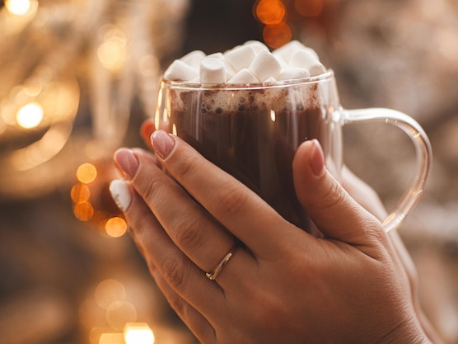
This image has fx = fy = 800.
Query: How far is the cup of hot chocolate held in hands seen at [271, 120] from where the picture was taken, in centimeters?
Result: 34.8 cm
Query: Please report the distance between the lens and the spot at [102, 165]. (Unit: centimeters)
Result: 49.9 cm
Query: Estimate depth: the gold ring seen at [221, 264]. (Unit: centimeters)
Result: 34.2 cm
